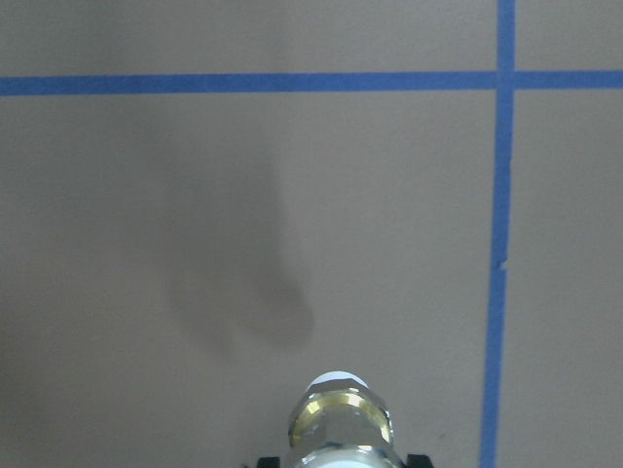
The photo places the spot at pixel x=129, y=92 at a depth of 25cm.
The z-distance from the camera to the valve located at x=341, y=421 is 18cm.
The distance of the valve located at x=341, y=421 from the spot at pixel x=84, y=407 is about 18cm.
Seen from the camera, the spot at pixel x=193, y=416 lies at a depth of 27cm.
